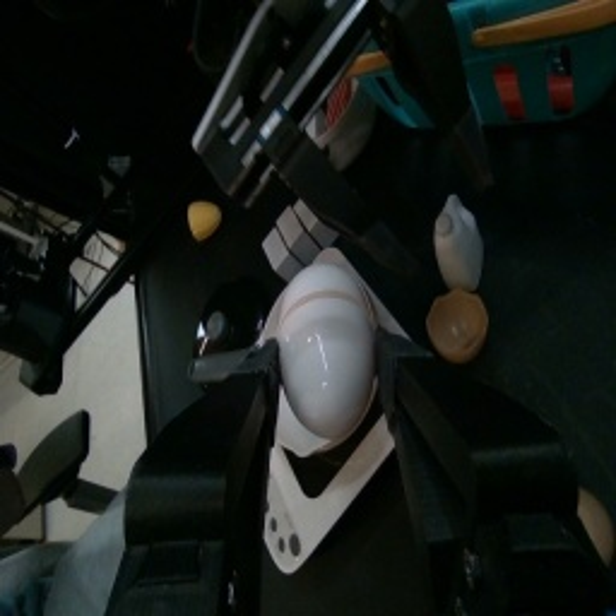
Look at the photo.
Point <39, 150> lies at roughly 64.6 cm from the camera.
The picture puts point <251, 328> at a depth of 41.7 cm.
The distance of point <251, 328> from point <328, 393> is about 30.3 cm.
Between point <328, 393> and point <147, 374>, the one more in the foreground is point <328, 393>.
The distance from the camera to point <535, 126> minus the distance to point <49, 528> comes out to -138.7 cm.
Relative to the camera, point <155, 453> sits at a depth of 7.8 cm.
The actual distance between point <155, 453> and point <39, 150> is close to 74.9 cm.
